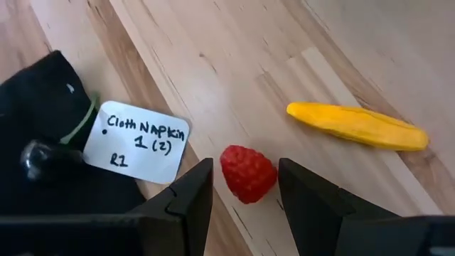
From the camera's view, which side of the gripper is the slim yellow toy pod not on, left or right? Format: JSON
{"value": "left"}
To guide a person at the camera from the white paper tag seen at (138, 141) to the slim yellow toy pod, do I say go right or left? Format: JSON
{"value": "right"}
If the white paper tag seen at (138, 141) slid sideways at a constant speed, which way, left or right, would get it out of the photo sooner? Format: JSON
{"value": "left"}
